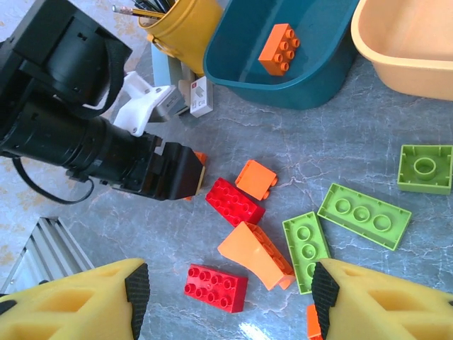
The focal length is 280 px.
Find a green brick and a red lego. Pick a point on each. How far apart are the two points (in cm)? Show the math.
Green brick: pixel (373, 219), depth ≈ 21.5 cm
Red lego: pixel (221, 290), depth ≈ 26.7 cm
Gap across the image ≈ 14.4 cm
Depth gap = 26.7 - 21.5 = 5.2 cm
Straight-line distance = sqrt(gap across the image^2 + depth gap^2) = sqrt(14.4^2 + 5.2^2) = 15.3 cm
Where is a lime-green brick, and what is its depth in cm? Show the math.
Location: (425, 171)
Edges: (425, 145), (425, 193)
Size in pixels = 193 - 145 = 48 px
Actual size ≈ 3.5 cm
Distance from the camera = focal length * actual size / size in pixels = 280 * 3.5 / 48 = 20.4 cm
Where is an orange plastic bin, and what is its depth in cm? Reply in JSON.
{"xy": [403, 35], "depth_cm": 25.6}
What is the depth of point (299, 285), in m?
0.230
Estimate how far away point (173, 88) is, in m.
0.312
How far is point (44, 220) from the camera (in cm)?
59.7
